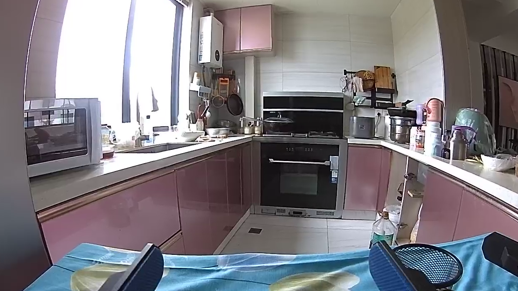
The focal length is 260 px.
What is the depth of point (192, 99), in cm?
236.9
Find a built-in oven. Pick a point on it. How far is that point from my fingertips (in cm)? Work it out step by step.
Where the fingertips would meet: at (265, 238), depth ≈ 13.1 cm
Built-in oven: at (299, 176), depth ≈ 246.7 cm
Ahead = object depth - fingertip depth = 246.7 - 13.1 = 233.6 cm
Right of the fingertips ≈ 32.6 cm
Down from the fingertips ≈ 0.8 cm
Straight-line distance = sqrt(ahead^2 + right^2 + down^2) = sqrt(233.6^2 + 32.6^2 + 0.8^2) = 235.9 cm
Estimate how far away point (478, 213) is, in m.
0.669
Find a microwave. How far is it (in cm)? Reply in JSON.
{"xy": [61, 129], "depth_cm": 65.2}
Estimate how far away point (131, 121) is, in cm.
170.7
